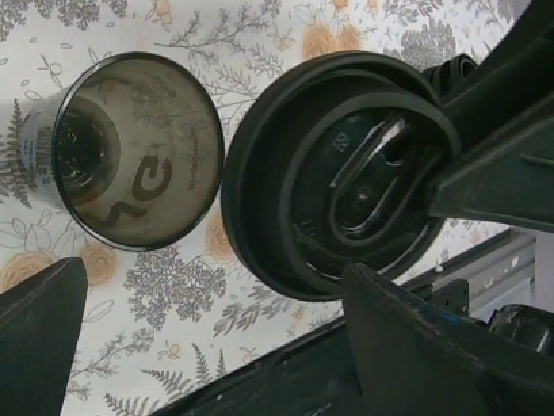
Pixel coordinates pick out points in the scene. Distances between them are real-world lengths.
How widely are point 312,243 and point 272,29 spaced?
276 mm

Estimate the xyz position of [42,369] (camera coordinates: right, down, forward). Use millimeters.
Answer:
(-50, 35, 109)

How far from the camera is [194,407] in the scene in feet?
1.278

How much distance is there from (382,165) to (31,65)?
0.690ft

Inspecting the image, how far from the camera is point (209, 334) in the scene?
39.1 cm

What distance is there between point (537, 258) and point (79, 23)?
28.20 inches

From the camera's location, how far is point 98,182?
0.311 metres

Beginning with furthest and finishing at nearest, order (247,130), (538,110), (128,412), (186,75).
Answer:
(128,412)
(186,75)
(538,110)
(247,130)

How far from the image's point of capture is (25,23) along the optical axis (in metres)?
0.278

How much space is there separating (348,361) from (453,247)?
20.6cm

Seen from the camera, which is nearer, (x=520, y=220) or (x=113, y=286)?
(x=520, y=220)

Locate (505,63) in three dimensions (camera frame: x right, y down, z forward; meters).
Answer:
(0.087, -0.055, 0.212)

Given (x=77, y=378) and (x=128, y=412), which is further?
(x=128, y=412)

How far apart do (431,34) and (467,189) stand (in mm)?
426

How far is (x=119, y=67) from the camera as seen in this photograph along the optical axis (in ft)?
0.762

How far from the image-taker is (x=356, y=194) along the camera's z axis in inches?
7.07

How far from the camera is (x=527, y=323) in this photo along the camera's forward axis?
0.499m

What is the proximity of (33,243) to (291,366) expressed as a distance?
255 millimetres

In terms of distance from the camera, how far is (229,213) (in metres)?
0.171

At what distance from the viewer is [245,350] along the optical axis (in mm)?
418

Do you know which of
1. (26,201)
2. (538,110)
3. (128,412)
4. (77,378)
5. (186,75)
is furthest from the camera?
(128,412)

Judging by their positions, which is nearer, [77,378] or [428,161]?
[428,161]

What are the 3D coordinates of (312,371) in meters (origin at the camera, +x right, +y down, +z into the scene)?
(0.030, 0.146, 0.480)
